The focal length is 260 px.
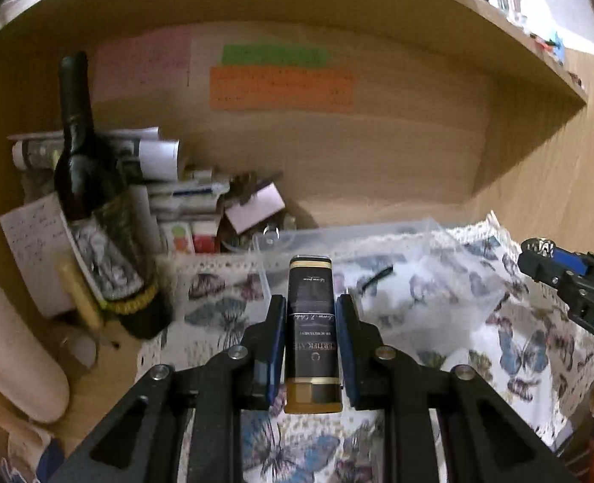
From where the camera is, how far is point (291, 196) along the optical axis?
16.17 inches

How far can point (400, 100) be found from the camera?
0.350 m

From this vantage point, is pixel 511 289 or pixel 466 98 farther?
pixel 466 98

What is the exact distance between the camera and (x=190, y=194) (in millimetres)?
262

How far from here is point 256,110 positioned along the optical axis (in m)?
0.324

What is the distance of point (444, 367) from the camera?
210 millimetres

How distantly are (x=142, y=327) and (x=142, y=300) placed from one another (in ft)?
0.129

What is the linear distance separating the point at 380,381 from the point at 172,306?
288mm

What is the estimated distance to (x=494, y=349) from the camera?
0.237 metres

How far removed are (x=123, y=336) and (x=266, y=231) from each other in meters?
0.233

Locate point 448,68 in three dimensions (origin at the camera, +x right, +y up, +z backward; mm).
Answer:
(257, 299, -321)

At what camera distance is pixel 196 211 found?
0.267 meters

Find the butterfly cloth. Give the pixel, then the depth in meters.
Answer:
[521,345], 0.232 meters

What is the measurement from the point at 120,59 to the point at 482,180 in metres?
0.686

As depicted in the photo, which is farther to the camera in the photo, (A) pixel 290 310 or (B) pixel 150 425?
(A) pixel 290 310

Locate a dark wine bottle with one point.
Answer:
(99, 225)

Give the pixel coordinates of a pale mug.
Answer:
[6,345]

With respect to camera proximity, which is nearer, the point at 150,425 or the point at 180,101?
the point at 150,425

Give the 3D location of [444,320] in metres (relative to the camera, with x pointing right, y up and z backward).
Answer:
(0.185, -0.101, -0.284)

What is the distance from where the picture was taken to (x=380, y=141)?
38.7cm
